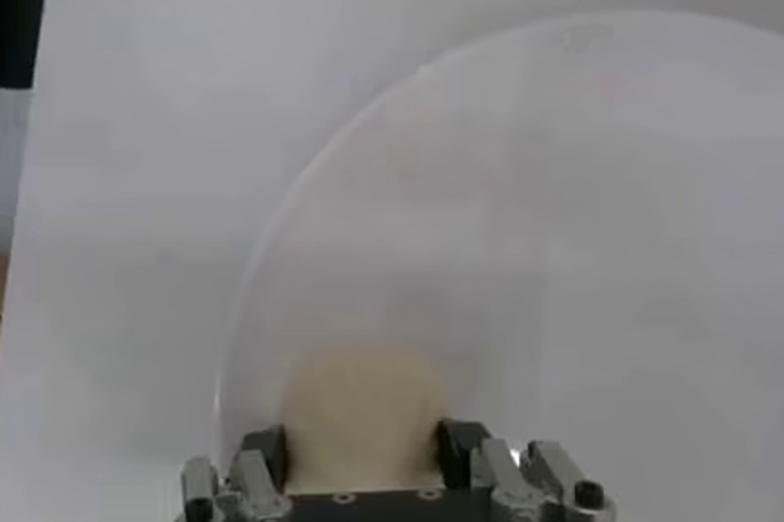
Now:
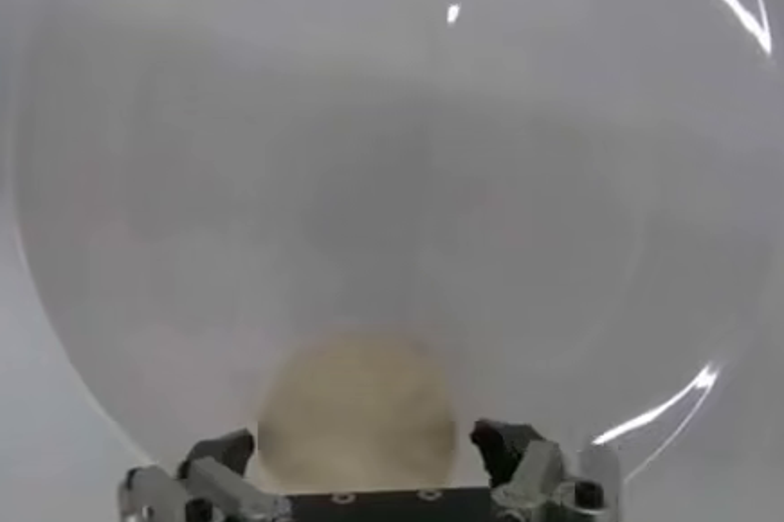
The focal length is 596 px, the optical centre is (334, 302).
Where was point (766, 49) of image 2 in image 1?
out of view
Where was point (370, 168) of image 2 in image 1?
[552, 425]
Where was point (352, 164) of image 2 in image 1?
[533, 423]
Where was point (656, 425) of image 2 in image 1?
out of view
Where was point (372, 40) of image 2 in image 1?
[545, 298]
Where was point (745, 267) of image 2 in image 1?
out of view
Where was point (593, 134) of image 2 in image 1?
out of view
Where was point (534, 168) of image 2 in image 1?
[729, 411]
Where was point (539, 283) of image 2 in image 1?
out of view
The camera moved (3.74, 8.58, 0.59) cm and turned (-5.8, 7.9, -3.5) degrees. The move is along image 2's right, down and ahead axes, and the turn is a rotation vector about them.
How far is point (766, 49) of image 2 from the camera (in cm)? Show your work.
In image 1: out of view, so can't triangulate
Depth by eye ≈ 25.9 cm
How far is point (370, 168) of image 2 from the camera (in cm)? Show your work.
In image 1: (552, 425)
Lens distortion: small
Corrected for the turn = (552, 425) rotated by (5.8, -7.9, 3.5) degrees = (454, 370)
Shift in y = 370 - 168 = 202 px
Pixels from centre = 370 - 302 = 68 px
Depth = (focal length * move down - pixels from centre * move ahead) / shift = (596 * 8.58 - 68 * 0.59) / 202 = (5113.68 - 40.12) / 202 = 5073.56 / 202 = 25.1 cm
